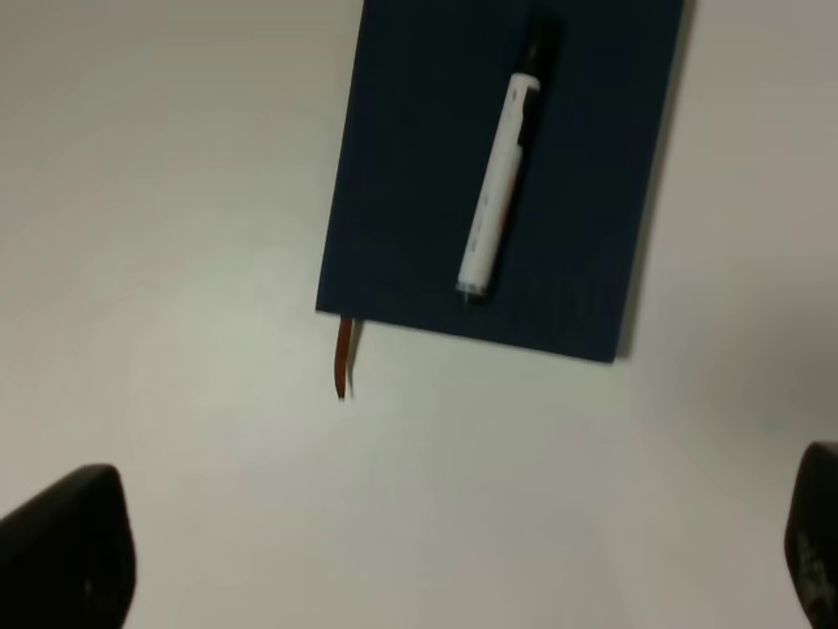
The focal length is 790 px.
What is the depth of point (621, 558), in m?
0.400
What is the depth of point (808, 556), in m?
0.116
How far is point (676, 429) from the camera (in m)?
0.393
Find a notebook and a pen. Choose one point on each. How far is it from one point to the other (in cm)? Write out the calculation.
Notebook: pixel (413, 197), depth: about 39.1 cm
Pen: pixel (498, 190), depth: about 36.9 cm
Gap across the image: about 4.0 cm
Depth gap = 39.1 - 36.9 = 2.2 cm
Straight-line distance = sqrt(gap across the image^2 + depth gap^2) = sqrt(4.0^2 + 2.2^2) = 4.6 cm
